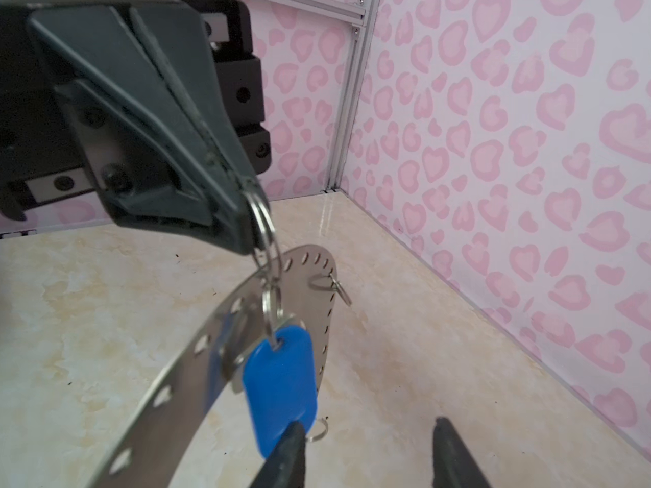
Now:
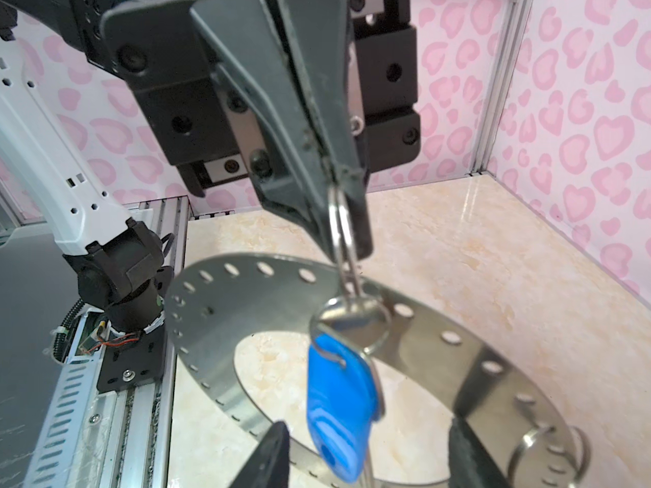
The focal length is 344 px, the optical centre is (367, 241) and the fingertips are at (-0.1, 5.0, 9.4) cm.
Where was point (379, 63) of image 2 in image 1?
[229, 86]
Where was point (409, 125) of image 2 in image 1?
[260, 140]
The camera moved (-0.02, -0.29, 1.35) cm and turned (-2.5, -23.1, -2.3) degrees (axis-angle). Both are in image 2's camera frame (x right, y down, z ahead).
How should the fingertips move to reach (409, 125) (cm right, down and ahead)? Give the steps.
Same point in image 1: (260, 140)
Lens distortion: small
Without the rotation = (260, 140) rotated by (2.5, 23.1, 2.3) degrees = (406, 126)
Disparity in x = 406 - 409 = -3 px, too small to triangulate
Depth ≈ 14.4 cm
Right of the camera ≈ 1.8 cm
Down from the camera ≈ -4.6 cm
Offset = (right, down, depth) - fingertips = (1.8, -4.6, 14.4) - (-0.1, 5.0, 9.4) = (1.9, -9.6, 5.0) cm
If I closed now, would that point be between the fingertips? no
